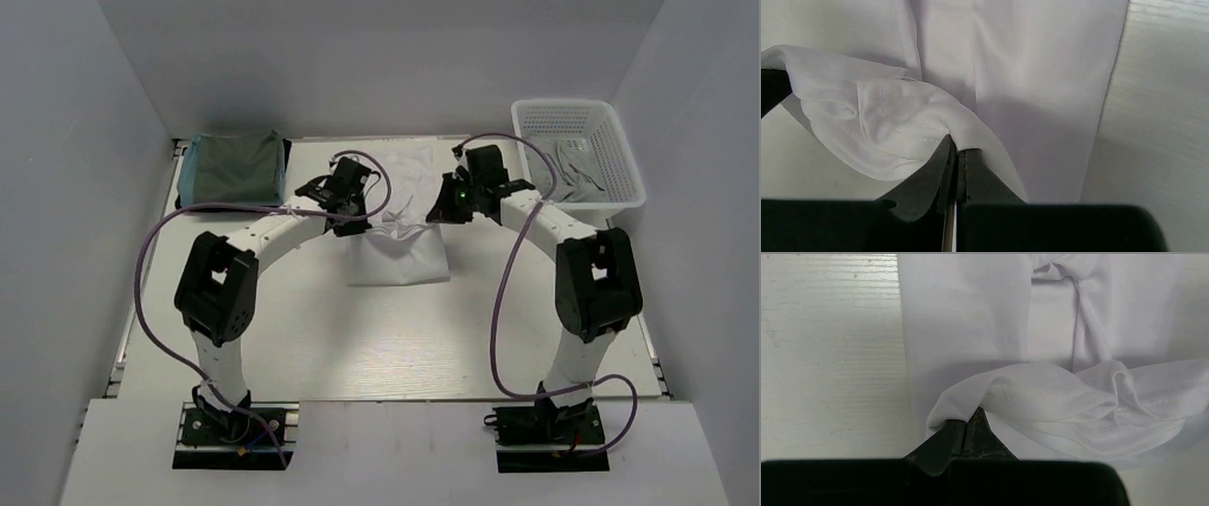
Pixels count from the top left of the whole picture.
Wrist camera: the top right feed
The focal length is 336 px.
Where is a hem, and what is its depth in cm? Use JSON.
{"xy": [882, 121], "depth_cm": 19.4}
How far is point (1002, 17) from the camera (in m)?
0.22
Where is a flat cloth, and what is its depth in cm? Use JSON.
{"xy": [1043, 23], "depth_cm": 21.2}
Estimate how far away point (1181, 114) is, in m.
0.18
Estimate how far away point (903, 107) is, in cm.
19.6
